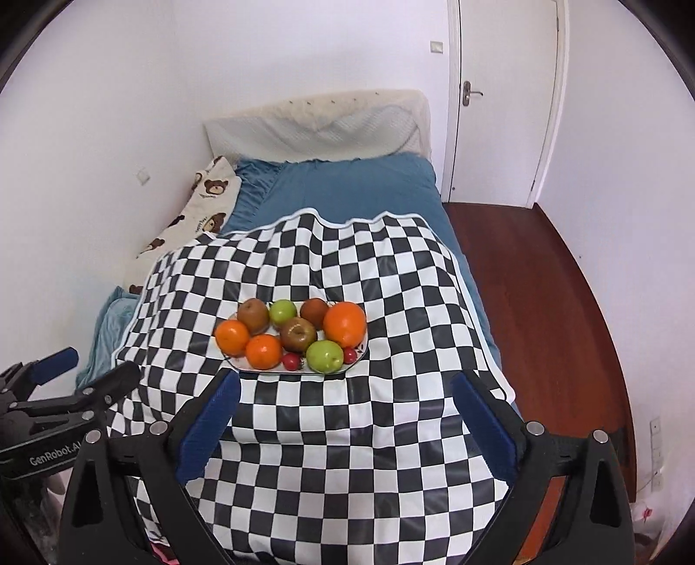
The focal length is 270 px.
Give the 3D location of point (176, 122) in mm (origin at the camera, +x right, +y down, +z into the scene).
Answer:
(-1070, -1099, 1200)

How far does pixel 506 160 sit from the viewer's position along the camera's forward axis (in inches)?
63.48

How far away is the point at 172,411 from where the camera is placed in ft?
1.27

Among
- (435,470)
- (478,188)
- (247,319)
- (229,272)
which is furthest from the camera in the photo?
(478,188)

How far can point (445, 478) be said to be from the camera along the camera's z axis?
0.33 meters

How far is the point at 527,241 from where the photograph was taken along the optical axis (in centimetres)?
164.4

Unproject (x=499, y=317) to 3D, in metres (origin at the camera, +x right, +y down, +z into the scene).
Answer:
(0.862, 0.123, 1.315)

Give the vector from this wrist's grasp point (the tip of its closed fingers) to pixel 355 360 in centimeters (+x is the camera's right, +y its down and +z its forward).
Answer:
(1.8, 7.5, 31.7)

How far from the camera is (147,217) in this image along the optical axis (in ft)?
3.69

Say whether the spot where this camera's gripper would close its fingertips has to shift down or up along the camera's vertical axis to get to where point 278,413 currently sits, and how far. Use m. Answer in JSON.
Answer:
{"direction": "down", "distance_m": 0.154}

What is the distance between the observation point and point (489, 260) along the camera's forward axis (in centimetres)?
156.7

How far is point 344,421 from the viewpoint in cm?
39.0

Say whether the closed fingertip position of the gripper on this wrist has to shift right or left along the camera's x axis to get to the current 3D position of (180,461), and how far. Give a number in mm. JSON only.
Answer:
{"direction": "left", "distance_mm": 51}

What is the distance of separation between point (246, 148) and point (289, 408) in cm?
183.1

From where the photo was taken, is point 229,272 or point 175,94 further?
point 175,94

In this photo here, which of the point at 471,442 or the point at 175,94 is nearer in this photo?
the point at 471,442

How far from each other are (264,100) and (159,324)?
65.25 inches

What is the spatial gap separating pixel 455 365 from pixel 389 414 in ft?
0.44

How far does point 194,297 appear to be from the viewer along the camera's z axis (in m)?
0.51

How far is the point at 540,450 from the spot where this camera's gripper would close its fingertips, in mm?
95

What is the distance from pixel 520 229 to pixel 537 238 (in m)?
0.16

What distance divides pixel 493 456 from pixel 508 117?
2.14 metres

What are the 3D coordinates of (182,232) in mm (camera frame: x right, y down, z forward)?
(-857, -330, 1216)

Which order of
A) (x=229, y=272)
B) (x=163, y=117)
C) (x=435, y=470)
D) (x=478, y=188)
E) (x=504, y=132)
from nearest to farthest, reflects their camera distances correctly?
(x=435, y=470), (x=229, y=272), (x=163, y=117), (x=504, y=132), (x=478, y=188)

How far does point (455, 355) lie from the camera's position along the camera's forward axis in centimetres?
41.3

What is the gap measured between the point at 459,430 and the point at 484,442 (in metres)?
0.38

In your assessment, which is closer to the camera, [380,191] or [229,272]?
[229,272]
